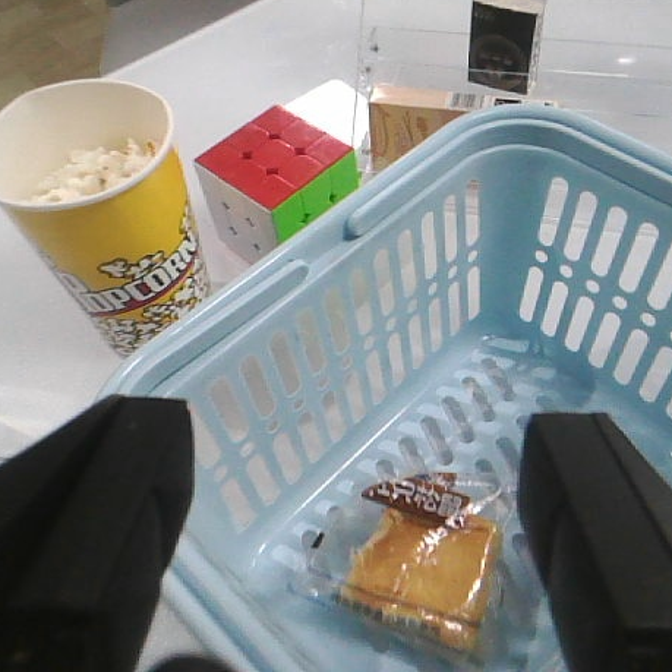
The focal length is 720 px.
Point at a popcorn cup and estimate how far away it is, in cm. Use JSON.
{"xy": [120, 246], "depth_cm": 43.9}
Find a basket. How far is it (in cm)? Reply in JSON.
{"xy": [536, 262], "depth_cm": 46.4}
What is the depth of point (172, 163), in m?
0.436
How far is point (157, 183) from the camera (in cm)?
42.7
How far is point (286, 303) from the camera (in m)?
0.351
